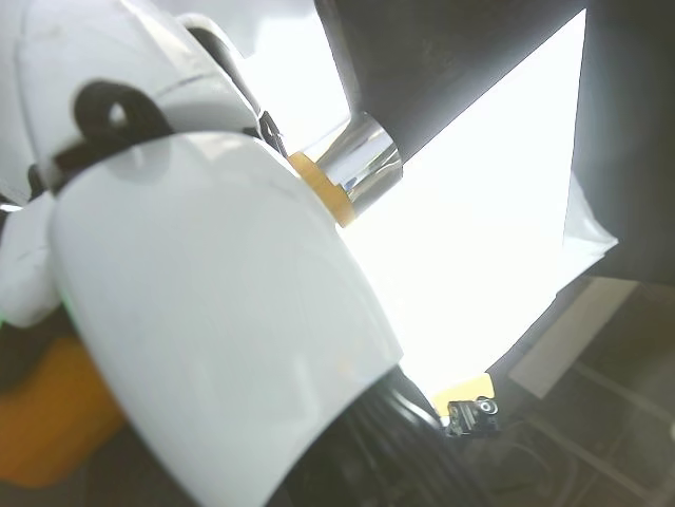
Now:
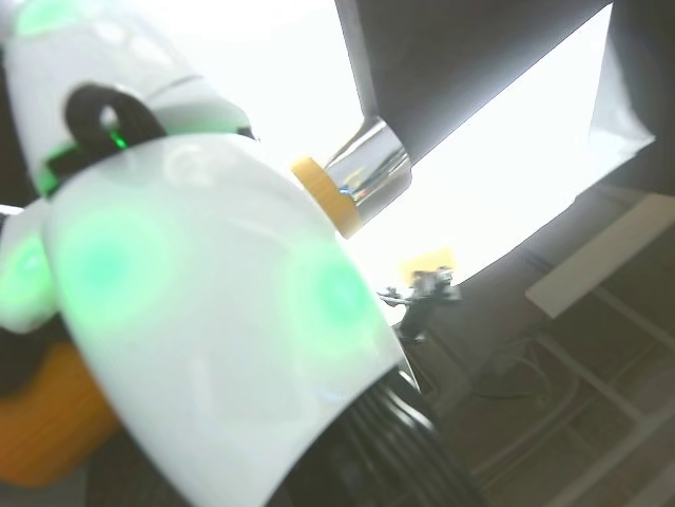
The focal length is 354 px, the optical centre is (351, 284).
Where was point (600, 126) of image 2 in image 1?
[573, 234]
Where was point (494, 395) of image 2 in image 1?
[493, 486]
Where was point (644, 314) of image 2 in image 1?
[624, 385]
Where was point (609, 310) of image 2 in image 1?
[590, 383]
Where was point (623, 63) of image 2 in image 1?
[583, 188]
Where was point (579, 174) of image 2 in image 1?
[561, 275]
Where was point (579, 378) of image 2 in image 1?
[577, 459]
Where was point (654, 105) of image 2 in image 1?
[611, 217]
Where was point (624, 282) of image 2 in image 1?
[599, 355]
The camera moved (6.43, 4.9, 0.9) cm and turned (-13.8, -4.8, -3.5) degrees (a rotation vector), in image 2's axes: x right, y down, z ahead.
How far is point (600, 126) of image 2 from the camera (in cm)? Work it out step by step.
Match in image 1: (573, 234)
Lens distortion: too large to triangulate
Depth by eye ~ 55.2 cm
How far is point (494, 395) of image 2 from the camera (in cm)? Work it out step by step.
Match in image 1: (493, 486)
Lens distortion: too large to triangulate
Depth by eye ~ 215.6 cm
